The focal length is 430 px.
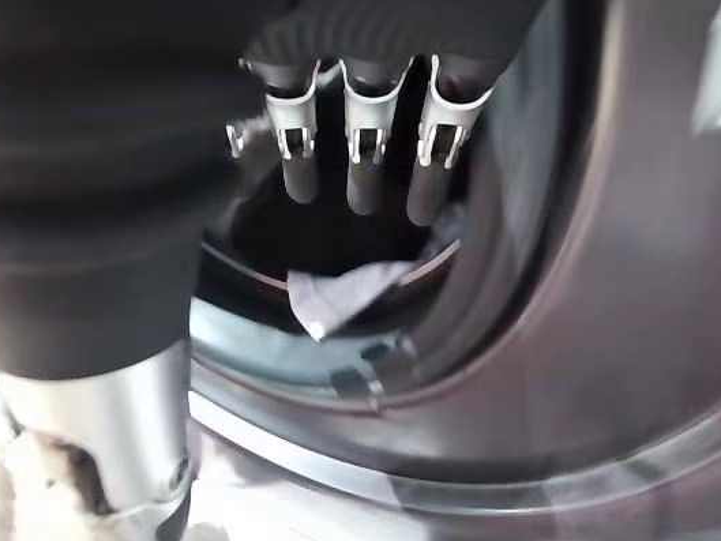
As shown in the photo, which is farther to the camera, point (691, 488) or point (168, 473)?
point (691, 488)

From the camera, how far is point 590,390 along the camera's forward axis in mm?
130

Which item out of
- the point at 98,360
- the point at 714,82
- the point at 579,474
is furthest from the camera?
the point at 579,474

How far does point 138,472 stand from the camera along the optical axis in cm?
7.4

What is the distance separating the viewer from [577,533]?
13.6 cm

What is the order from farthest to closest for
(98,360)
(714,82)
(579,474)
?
(579,474)
(714,82)
(98,360)

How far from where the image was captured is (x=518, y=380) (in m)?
0.14

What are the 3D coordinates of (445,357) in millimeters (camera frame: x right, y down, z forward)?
(28, 30, 149)

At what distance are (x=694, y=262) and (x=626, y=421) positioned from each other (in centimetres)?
4.8

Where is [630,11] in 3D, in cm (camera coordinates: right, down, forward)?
(5.8, -5.6, 10.5)

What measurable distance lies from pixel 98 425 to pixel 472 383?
0.11 metres

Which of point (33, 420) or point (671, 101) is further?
point (671, 101)

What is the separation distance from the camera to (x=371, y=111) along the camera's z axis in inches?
4.55

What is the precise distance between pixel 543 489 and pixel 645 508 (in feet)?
0.09

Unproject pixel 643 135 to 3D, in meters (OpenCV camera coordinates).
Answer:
(0.065, -0.031, 0.110)

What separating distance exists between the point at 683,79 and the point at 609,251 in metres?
0.04

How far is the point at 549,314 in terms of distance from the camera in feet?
0.42

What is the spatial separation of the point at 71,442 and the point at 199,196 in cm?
4.9

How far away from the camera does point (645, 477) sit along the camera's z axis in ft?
0.41

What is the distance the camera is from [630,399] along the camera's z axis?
127 mm

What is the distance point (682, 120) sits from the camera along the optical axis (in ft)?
0.35

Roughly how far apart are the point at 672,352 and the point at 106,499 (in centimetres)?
13.9

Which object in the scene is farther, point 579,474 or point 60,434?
point 579,474
